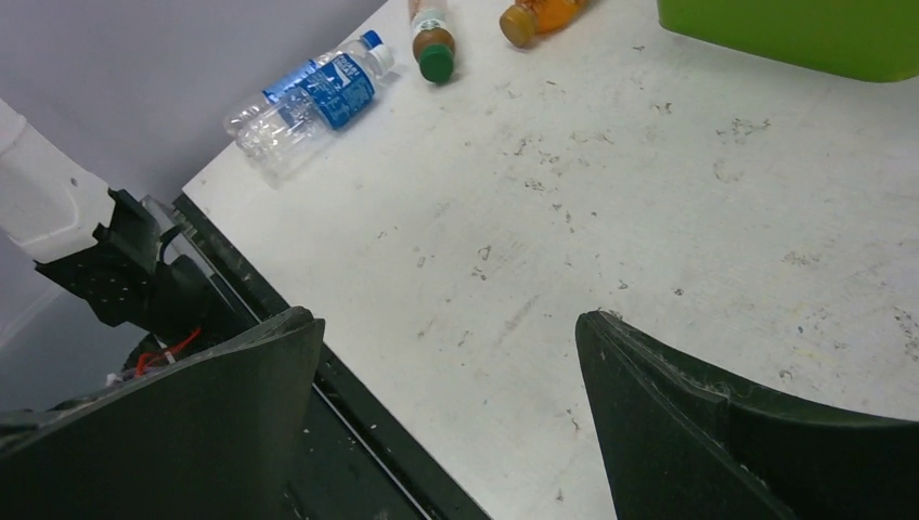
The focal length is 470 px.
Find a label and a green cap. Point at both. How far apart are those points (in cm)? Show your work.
Label: pixel (336, 86), depth ≈ 55.4 cm
Green cap: pixel (435, 60), depth ≈ 53.4 cm
Offset in the image plane ≈ 11.9 cm
Depth offset = 55.4 - 53.4 = 2.0 cm
Straight-line distance = √(offset in the image plane² + depth offset²) = √(11.9² + 2.0²) = 12.1 cm
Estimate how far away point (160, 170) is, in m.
0.668
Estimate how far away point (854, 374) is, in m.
0.261
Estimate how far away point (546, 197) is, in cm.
41.0
